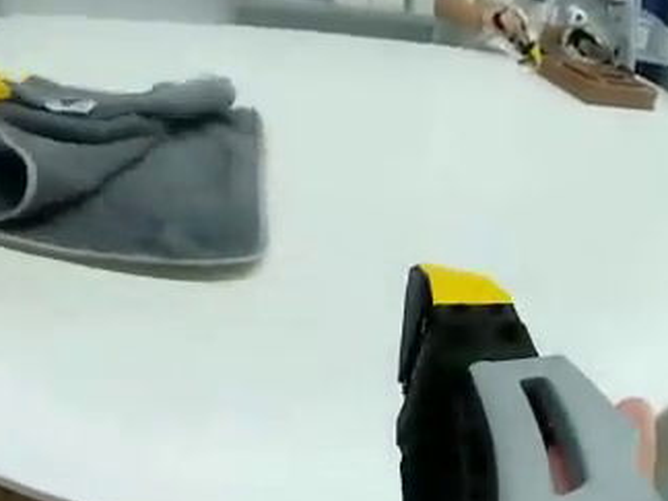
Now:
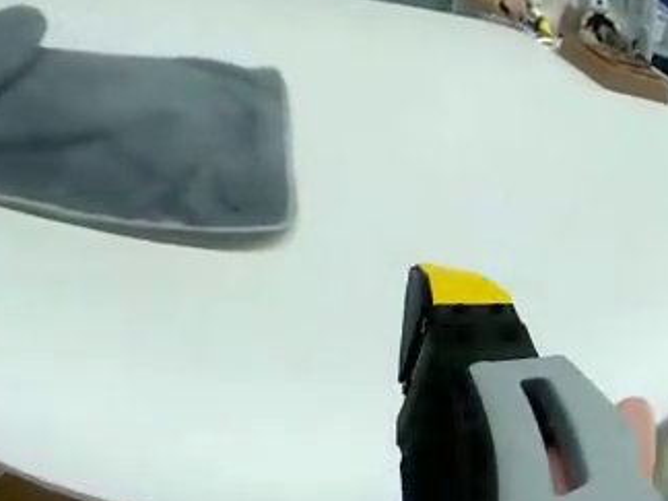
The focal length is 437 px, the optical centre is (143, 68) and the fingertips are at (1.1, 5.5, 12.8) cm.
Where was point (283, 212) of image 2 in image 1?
[255, 244]
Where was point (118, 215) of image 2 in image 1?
[98, 249]
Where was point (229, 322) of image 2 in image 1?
[204, 345]
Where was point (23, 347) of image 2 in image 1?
[11, 369]
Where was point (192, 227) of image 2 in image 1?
[167, 260]
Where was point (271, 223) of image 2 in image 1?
[242, 255]
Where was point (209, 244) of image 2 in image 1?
[184, 276]
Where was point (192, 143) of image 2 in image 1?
[168, 181]
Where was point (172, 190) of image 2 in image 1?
[148, 226]
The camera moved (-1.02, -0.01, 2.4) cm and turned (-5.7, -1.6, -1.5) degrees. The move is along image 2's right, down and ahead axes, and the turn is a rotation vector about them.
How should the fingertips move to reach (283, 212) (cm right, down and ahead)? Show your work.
Same point in image 1: (255, 244)
Lens distortion: too large to triangulate
Depth ≈ 30.2 cm
Right of the camera ≈ 10.5 cm
Down from the camera ≈ 10.8 cm
From the fingertips = (right, down, depth) - fingertips = (10.5, 10.8, 30.2) - (1.1, 5.5, 12.8) = (9.4, 5.3, 17.4) cm
Would the fingertips close on that exact spot? no
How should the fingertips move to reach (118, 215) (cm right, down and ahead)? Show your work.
Same point in image 1: (98, 249)
Lens distortion: too large to triangulate
Depth ≈ 30.1 cm
Right of the camera ≈ -1.8 cm
Down from the camera ≈ 10.6 cm
From the fingertips = (right, down, depth) - fingertips = (-1.8, 10.6, 30.1) - (1.1, 5.5, 12.8) = (-2.9, 5.1, 17.3) cm
Would the fingertips close on that exact spot? no
